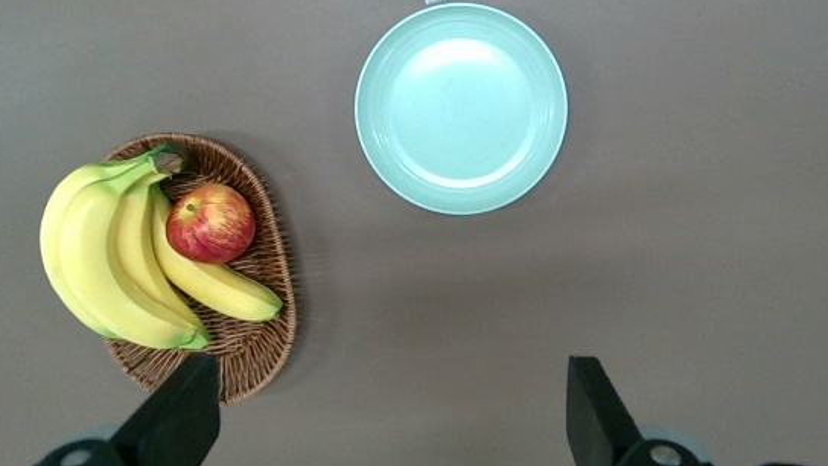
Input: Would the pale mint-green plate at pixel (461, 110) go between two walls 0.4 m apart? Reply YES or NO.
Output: YES
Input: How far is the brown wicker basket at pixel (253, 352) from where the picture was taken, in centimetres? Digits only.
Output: 60.2
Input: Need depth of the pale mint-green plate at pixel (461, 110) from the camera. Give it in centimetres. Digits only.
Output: 57.0
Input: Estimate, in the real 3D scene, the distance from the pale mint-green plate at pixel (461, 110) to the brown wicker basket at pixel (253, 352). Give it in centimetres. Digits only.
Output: 32.6
